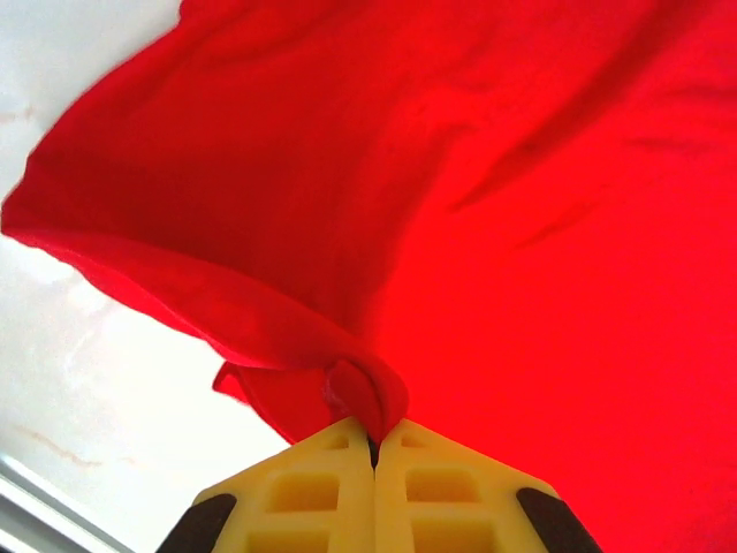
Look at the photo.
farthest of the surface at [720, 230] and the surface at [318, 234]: surface at [720, 230]
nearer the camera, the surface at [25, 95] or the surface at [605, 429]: surface at [25, 95]
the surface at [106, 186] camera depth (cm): 20.9
